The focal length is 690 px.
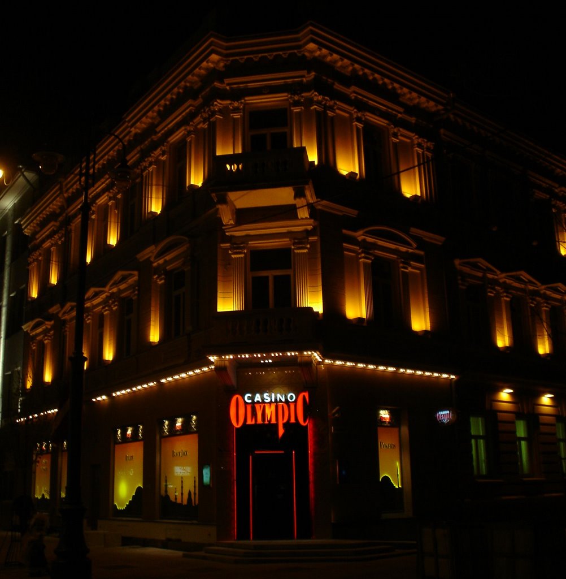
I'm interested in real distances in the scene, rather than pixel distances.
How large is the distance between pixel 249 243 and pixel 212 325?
2675 mm

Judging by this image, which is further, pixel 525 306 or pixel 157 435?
pixel 525 306

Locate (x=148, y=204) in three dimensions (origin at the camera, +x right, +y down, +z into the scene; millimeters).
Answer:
(-4844, -3036, 24672)

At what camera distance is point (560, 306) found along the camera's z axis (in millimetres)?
28953

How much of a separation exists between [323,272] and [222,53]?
7.88 meters

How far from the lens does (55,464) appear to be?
28.9 m

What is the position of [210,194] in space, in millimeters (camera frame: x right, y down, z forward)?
(-2091, -2763, 19922)

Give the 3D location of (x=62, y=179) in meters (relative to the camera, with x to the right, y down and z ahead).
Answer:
(-6.85, -3.41, 21.31)

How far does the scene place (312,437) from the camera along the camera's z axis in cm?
1872

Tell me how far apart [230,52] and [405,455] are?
13.7 metres

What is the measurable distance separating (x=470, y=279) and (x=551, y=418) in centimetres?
656

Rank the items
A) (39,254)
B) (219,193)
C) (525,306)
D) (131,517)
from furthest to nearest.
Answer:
(39,254)
(525,306)
(131,517)
(219,193)

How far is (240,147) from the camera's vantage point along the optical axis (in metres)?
21.4

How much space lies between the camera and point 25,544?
1720 centimetres

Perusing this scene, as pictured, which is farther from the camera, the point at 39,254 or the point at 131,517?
the point at 39,254

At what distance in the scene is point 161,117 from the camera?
24688 mm

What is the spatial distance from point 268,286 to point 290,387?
3.09 m

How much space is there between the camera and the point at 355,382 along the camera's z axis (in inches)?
784

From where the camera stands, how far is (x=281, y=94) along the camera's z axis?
846 inches

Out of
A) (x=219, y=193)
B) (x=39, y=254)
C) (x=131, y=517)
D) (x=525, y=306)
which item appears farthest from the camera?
(x=39, y=254)

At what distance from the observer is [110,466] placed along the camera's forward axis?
80.5 ft

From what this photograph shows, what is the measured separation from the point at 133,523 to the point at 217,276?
8.65m

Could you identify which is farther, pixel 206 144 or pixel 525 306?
pixel 525 306
